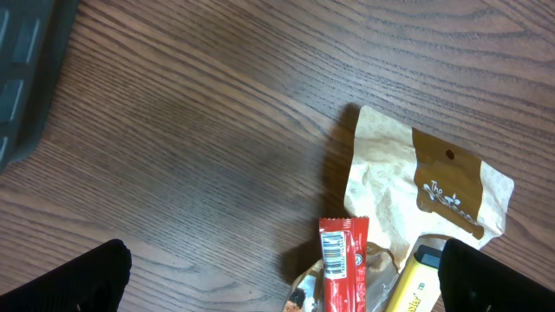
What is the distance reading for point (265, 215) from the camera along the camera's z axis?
9.15 inches

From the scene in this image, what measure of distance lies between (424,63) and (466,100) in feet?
0.150

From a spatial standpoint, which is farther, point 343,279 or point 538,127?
point 538,127

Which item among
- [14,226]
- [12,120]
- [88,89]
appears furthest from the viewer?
[14,226]

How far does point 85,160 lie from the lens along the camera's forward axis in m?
0.217

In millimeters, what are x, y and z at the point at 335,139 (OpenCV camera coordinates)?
(44, -13, 220)

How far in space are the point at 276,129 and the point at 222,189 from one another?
0.064 meters

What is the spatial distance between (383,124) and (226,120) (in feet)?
0.377

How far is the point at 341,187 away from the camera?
22.9cm

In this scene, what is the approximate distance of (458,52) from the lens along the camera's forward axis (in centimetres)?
20.9

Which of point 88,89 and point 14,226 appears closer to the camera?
point 88,89

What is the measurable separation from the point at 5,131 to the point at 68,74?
0.062 meters

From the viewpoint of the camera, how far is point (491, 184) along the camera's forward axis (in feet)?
0.727

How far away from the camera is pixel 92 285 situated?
0.075 m

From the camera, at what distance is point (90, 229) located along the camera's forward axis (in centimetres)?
23.0

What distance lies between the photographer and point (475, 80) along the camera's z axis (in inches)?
8.43

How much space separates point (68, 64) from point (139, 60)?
51mm

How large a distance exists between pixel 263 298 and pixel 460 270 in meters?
0.204

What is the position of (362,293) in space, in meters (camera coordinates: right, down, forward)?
(0.059, 0.096, 0.197)

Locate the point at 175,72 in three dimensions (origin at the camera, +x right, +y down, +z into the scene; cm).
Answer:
(-7.5, -6.2, 20.5)

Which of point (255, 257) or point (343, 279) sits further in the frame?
point (255, 257)

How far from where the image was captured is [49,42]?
17.0 cm

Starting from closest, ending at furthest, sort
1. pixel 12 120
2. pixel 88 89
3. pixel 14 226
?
pixel 12 120 → pixel 88 89 → pixel 14 226
